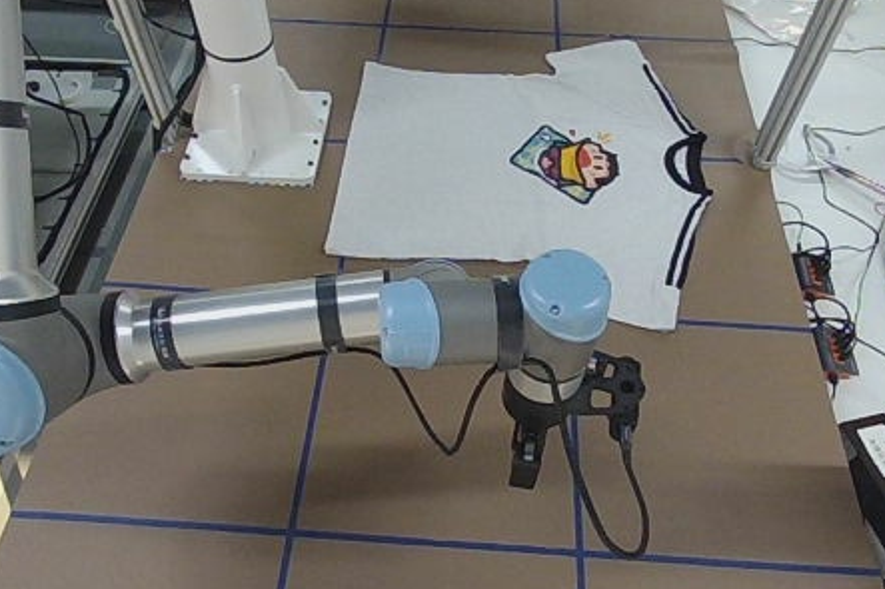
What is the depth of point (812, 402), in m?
1.145
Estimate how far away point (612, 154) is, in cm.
145.5
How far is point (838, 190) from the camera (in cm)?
155.5
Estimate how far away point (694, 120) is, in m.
1.520
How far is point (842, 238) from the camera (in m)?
1.477
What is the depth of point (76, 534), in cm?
102.1
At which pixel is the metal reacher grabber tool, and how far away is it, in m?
(820, 150), 1.620 m
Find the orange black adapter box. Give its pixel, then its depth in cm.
(812, 268), 138.3 cm
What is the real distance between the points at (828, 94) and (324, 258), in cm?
128.0
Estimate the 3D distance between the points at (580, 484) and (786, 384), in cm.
38.2
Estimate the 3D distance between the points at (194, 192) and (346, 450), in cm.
62.6
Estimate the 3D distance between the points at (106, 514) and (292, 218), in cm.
59.8
